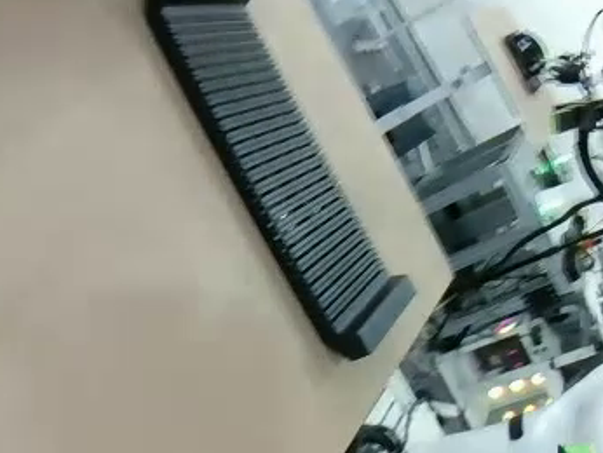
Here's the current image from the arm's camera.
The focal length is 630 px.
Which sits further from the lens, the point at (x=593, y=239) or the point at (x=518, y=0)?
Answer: the point at (x=518, y=0)
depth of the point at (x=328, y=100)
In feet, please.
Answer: 3.1 ft
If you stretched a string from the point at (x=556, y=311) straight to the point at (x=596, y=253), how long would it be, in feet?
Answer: 1.0 ft
